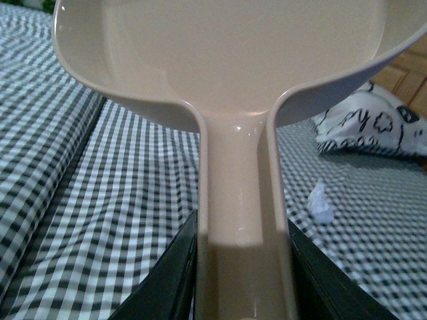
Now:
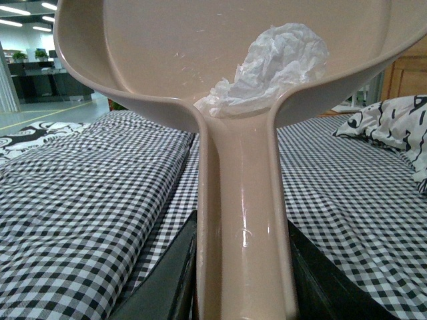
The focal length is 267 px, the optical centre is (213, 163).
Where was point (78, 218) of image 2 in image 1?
out of view
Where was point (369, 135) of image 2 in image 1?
hidden
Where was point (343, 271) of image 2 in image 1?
hidden
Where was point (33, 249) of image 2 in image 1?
out of view
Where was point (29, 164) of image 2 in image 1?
out of view
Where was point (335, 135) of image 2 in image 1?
hidden
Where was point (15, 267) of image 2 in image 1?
out of view
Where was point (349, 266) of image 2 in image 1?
hidden
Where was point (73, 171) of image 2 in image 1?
out of view
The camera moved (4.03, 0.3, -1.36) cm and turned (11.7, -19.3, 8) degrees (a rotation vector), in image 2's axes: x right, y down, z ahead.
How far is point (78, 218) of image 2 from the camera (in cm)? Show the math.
Same point in image 1: out of view, so can't triangulate
Depth by eye: about 48.5 cm
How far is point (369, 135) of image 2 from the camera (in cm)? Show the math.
Same point in image 1: hidden, so can't triangulate
Depth by eye: about 104.8 cm
